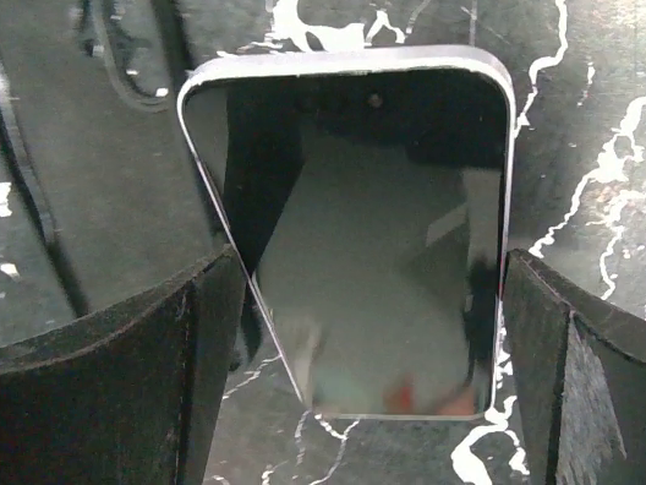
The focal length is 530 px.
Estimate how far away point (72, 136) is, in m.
0.19
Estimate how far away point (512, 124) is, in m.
0.12
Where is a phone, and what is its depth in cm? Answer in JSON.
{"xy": [355, 169], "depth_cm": 11.9}
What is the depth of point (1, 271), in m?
0.22
